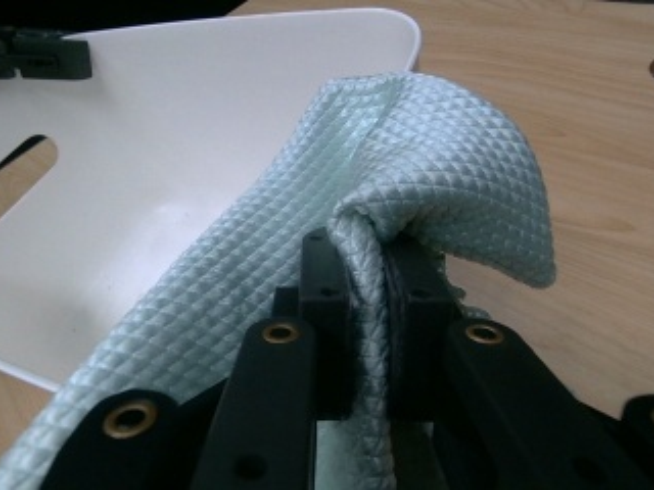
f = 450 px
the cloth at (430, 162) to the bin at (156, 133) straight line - 10.7 in
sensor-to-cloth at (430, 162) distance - 3.7 in
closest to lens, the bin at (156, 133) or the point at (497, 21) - the bin at (156, 133)
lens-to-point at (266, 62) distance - 9.6 in
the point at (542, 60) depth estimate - 15.0 in
